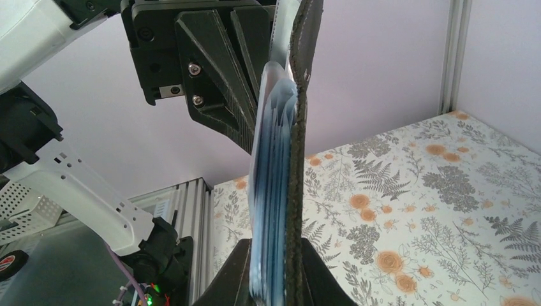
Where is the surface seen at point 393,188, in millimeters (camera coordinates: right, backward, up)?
(262, -588, -71)

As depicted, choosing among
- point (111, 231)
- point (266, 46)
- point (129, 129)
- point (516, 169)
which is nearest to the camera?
point (266, 46)

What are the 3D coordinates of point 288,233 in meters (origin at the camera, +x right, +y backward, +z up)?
(0.004, -0.063, -0.018)

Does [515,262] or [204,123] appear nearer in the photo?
[204,123]

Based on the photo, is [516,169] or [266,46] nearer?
[266,46]

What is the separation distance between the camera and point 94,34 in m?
0.550

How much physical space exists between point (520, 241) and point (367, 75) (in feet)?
1.491

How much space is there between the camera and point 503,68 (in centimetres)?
58.3

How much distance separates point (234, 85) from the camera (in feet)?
0.414

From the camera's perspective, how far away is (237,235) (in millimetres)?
596

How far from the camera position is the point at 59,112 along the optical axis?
627 mm

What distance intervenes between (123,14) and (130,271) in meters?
0.440

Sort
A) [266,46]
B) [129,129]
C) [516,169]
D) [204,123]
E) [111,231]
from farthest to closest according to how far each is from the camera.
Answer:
[129,129]
[516,169]
[111,231]
[204,123]
[266,46]

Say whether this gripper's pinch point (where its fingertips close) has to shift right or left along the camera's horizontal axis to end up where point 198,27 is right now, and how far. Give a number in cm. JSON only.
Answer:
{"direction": "left", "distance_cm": 3.8}

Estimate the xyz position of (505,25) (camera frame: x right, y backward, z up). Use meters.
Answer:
(0.474, -0.550, 0.263)

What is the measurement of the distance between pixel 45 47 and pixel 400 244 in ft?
1.837

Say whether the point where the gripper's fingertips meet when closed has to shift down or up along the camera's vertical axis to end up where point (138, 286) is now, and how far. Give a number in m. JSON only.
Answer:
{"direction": "down", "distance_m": 0.173}

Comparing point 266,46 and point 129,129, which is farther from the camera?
point 129,129

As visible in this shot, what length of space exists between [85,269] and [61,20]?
1.966 ft

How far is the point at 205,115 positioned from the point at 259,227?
0.365ft

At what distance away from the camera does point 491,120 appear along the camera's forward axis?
65.4 cm

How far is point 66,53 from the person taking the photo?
562 millimetres

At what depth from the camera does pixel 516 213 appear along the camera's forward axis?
0.473m

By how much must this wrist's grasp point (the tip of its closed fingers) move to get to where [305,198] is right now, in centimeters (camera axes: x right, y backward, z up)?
(7.6, -53.3, -6.5)

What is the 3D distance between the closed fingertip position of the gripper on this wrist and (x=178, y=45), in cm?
11.7

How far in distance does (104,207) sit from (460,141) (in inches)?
29.26

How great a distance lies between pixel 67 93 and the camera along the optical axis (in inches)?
23.86
